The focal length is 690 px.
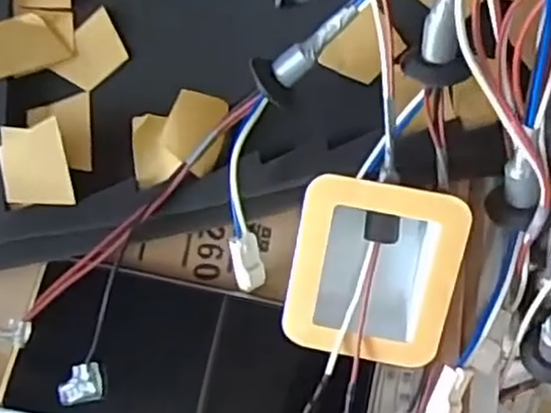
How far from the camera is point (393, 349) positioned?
0.296m

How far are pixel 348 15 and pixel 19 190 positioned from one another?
6.77 inches

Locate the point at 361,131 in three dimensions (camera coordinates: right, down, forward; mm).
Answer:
(39, -35, 317)

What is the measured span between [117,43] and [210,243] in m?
0.116

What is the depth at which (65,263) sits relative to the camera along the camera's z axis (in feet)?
1.085

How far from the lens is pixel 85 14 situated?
361mm

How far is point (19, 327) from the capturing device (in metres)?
0.314

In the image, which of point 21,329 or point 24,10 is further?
point 24,10

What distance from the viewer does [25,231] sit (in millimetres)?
323

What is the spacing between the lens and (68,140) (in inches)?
13.36

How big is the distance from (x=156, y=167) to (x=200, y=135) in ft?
0.097

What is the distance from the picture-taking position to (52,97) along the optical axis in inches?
13.75

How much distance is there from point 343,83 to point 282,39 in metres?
0.042

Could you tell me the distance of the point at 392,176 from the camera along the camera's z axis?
11.29 inches

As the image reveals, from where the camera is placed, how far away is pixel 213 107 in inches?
12.73

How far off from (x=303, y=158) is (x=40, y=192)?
12.5 cm

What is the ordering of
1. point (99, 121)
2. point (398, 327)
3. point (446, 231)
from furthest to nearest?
point (99, 121) > point (398, 327) > point (446, 231)

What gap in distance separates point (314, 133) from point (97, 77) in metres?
0.119

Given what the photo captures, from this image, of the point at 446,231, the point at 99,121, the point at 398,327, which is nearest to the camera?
the point at 446,231

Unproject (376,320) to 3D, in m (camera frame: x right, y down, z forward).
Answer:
(0.046, 0.053, 0.319)

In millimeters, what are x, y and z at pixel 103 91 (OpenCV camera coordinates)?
(-88, -59, 352)

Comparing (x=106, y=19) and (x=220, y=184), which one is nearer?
(x=220, y=184)

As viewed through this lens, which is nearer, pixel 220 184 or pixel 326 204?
pixel 326 204
